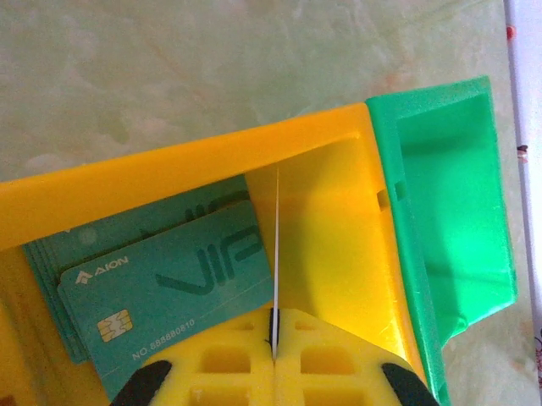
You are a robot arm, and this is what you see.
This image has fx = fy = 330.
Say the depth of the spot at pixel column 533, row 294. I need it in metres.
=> Somewhere near 0.517 m.
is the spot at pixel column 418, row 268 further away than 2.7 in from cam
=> yes
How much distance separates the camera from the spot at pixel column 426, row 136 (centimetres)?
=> Around 21.0 cm.
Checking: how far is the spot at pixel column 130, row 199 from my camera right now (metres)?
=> Around 0.065 m.
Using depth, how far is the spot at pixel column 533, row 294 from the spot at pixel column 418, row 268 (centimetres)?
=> Straight line: 53.8 cm.
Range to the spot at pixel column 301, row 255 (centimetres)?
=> Roughly 15.0 cm.
